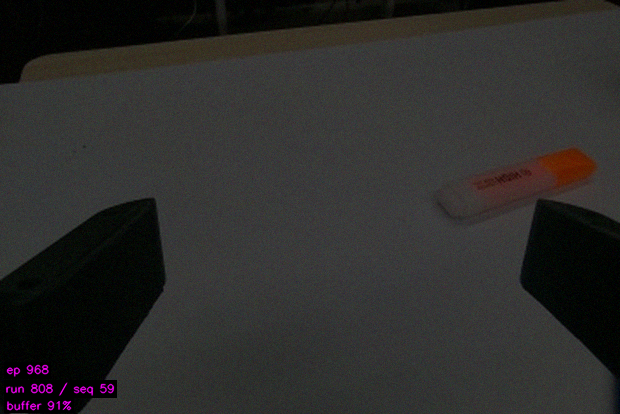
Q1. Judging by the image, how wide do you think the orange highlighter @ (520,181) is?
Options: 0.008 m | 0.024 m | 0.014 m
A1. 0.024 m

